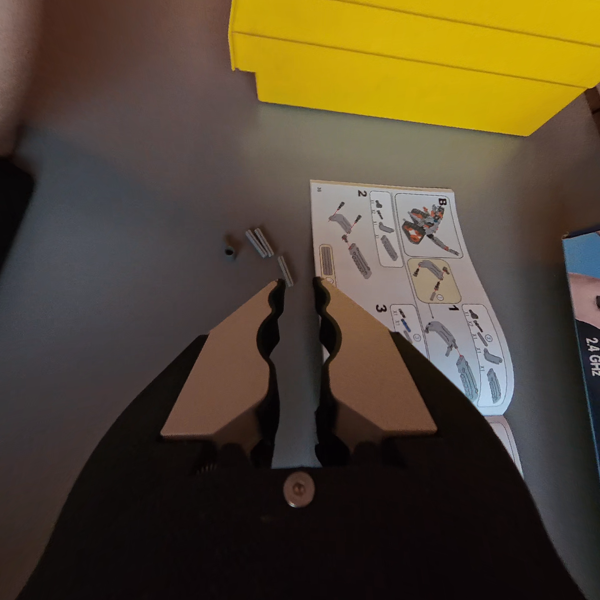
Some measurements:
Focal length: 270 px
What distance is the loose grey pin at (285, 270) from the camera at?

About 18.8 cm

what is distance of point (485, 21) to the camera

About 17.3 cm

So how far away from us is the open instruction booklet at (398, 279) in this picture?

About 19.1 cm

Please report the distance between the lens and point (255, 131).

About 22.6 cm

How far back from the lens is the yellow bin at (415, 56)?

About 19.5 cm

what is distance of the small dark bush at (230, 253) to the camera

About 18.9 cm

Checking: how far is point (364, 441) from my camera right now?

About 6.5 cm

